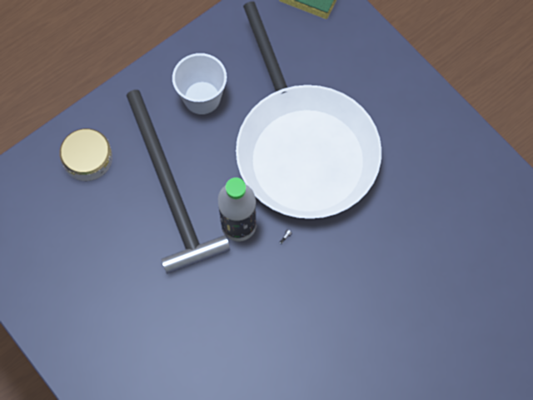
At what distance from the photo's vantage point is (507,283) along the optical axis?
5.628 feet

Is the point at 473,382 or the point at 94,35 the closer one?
the point at 473,382

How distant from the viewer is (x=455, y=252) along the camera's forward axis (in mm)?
1735

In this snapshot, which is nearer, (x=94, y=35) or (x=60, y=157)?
(x=60, y=157)

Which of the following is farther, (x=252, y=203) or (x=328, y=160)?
(x=328, y=160)

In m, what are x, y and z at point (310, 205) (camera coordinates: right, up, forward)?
(0.073, -0.009, 1.761)

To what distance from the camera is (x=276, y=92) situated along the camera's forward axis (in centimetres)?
179.2

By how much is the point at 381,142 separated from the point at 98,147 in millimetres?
477

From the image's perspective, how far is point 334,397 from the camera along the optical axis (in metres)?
1.649

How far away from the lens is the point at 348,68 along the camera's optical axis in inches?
73.17

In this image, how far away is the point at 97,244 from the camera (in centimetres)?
174.1

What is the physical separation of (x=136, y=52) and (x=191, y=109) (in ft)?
2.593

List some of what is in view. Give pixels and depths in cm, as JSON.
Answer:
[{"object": "bottle", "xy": [237, 210], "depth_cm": 162.6}, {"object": "can", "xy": [86, 154], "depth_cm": 176.2}]

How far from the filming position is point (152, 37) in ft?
8.447

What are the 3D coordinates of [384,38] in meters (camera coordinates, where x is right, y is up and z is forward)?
(0.209, 0.286, 1.880)

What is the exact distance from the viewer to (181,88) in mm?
1807

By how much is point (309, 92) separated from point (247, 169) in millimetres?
173

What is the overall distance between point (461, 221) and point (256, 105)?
392 mm
